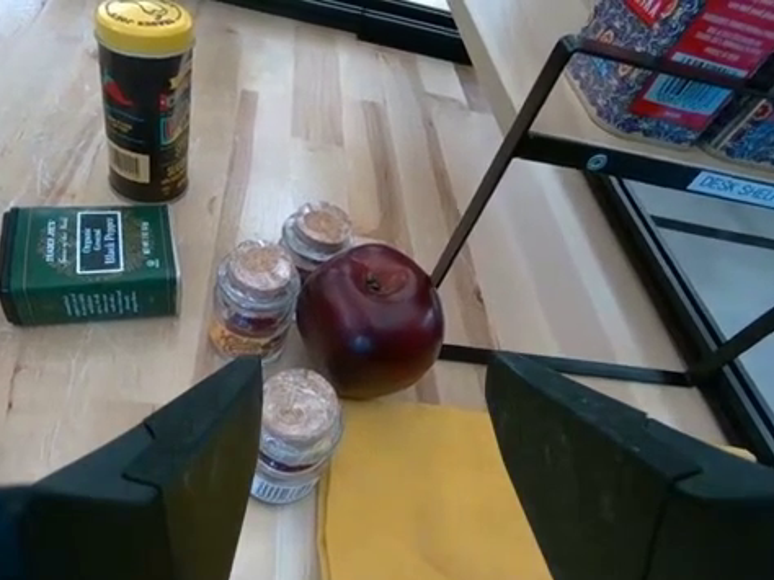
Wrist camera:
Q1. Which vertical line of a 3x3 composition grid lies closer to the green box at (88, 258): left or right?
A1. left

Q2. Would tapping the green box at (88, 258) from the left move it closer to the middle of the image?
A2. yes

